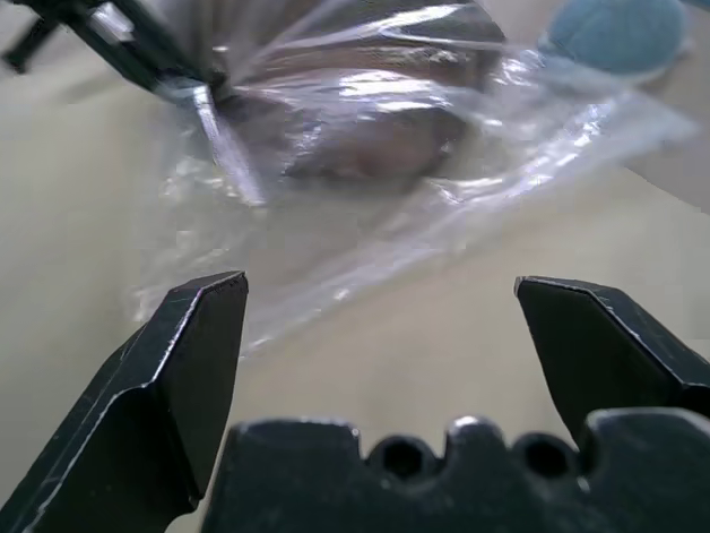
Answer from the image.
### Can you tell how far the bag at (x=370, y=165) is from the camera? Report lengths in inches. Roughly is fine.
The bag at (x=370, y=165) is at a depth of 9 inches.

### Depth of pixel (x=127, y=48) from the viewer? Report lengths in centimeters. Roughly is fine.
In camera coordinates, pixel (x=127, y=48) has a depth of 22 centimeters.

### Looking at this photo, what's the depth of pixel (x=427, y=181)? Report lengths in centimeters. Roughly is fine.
The camera is separated from pixel (x=427, y=181) by 22 centimeters.

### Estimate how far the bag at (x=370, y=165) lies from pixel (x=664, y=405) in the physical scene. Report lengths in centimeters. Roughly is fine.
The direct distance between pixel (x=664, y=405) and the bag at (x=370, y=165) works out to 18 centimeters.

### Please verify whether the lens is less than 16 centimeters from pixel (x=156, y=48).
nope

